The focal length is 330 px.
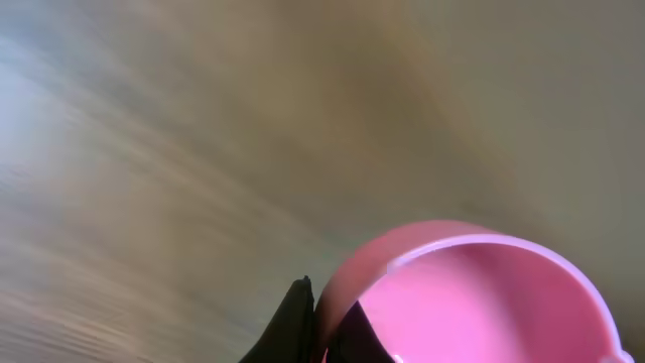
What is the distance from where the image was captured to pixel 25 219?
0.548ft

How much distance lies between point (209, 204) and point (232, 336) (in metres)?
0.093

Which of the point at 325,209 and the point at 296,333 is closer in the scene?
the point at 296,333

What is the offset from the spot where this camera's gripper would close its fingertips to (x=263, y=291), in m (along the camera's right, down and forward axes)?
(-0.043, 0.045, 0.140)

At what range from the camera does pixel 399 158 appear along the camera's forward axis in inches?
11.95

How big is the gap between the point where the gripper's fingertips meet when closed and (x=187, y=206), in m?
0.143

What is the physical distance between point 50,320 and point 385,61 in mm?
297

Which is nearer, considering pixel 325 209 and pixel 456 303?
pixel 456 303

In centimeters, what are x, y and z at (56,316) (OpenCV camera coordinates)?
(-14.3, 7.2, 17.4)

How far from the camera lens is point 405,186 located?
30.8cm

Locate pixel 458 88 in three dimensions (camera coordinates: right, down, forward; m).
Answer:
(0.143, -0.100, 0.347)

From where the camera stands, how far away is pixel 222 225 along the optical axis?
22.0cm

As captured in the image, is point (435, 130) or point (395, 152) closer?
point (395, 152)

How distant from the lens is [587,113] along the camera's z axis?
339mm

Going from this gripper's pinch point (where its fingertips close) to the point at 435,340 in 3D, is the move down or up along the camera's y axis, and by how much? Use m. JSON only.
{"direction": "down", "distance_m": 0.019}

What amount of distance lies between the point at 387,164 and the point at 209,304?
0.183 m

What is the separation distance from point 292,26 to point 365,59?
0.231 feet

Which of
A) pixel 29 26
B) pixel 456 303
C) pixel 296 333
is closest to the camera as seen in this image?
pixel 296 333

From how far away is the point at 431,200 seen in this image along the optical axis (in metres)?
0.327

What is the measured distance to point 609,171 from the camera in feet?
1.271

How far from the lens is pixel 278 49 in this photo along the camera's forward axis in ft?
0.786

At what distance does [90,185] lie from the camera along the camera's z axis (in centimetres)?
18.1

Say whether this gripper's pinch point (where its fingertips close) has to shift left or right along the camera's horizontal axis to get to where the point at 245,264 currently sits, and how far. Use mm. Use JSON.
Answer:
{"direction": "left", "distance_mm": 54}

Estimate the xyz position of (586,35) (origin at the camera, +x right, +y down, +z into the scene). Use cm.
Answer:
(22.5, -12.6, 27.8)

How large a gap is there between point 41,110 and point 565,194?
56.3 centimetres

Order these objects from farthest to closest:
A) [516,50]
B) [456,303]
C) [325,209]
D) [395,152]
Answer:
[516,50] → [395,152] → [325,209] → [456,303]

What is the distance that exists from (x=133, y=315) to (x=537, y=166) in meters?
0.467
